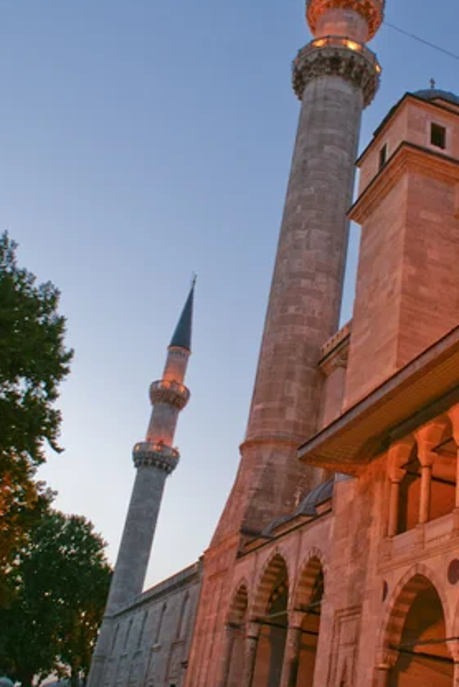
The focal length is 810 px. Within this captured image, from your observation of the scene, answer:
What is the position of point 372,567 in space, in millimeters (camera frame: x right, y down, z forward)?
(2548, 3975, 14627)

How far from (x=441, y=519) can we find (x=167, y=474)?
38218 mm

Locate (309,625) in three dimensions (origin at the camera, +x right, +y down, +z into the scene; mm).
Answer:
(1944, 6801, 19988)

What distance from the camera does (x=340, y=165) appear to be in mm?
30404

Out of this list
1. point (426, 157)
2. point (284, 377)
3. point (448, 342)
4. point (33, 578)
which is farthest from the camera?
point (33, 578)

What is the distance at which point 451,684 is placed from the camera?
13921mm

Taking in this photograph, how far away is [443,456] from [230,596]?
11.0 m

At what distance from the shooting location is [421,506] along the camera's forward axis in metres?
13.4

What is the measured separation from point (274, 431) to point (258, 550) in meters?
4.49

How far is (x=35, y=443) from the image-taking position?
19580 millimetres

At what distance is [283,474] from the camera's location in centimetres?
2495

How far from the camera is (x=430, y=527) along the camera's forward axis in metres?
13.0

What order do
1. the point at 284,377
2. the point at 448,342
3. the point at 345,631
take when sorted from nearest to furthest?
the point at 448,342, the point at 345,631, the point at 284,377

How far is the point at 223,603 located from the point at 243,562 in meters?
1.57

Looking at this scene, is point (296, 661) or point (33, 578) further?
point (33, 578)

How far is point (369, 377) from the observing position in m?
17.0

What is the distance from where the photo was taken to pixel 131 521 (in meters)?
47.8

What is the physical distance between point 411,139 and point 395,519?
9.10 meters

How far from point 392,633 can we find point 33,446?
382 inches

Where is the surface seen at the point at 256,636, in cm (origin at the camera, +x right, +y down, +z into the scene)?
(71, 759, 2146)

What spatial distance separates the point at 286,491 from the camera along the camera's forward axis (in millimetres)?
24757

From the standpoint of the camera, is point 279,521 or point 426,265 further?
point 279,521

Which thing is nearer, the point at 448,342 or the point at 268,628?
the point at 448,342
